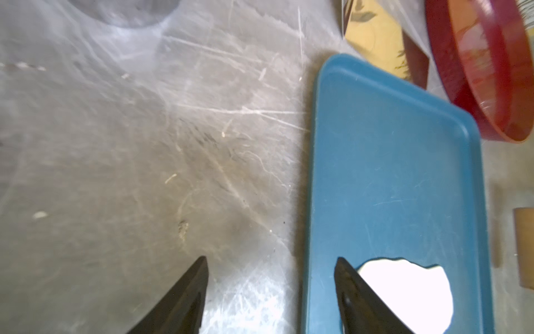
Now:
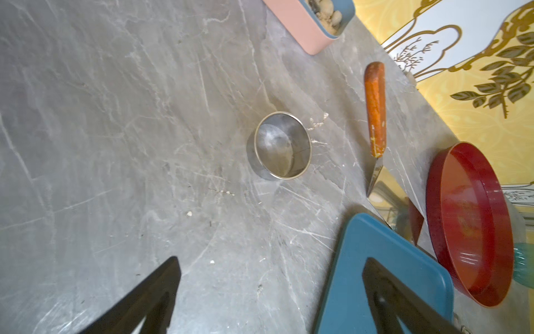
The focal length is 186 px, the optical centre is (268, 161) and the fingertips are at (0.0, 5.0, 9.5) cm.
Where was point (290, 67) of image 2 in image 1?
out of view
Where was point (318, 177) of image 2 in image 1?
[246, 13]
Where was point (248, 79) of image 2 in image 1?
out of view
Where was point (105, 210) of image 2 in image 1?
out of view
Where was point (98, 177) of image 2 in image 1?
out of view
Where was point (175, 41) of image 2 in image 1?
out of view
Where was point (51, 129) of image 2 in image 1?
out of view
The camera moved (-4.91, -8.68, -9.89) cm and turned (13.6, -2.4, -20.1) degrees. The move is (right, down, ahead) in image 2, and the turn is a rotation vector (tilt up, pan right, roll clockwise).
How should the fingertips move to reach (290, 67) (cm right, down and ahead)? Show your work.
Match in image 1: out of view, so can't triangulate
Depth by eye ≈ 26.6 cm
Right of the camera ≈ 3.1 cm
Down from the camera ≈ -12.6 cm
From the fingertips = (right, down, depth) - fingertips = (3.1, -12.6, 26.6) - (0.0, 5.0, 9.5) = (3.1, -17.6, 17.1) cm
Would closing now pinch that exact spot? no
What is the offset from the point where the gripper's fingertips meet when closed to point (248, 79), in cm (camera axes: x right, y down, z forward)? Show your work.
Match in image 1: out of view, so can't triangulate
Depth by eye ≈ 23.5 cm
Right of the camera ≈ -2.5 cm
Down from the camera ≈ -9.7 cm
From the fingertips = (right, down, depth) - fingertips = (-2.5, -9.7, 23.5) - (0.0, 5.0, 9.5) = (-2.5, -14.7, 14.0) cm
Would closing now pinch that exact spot? no
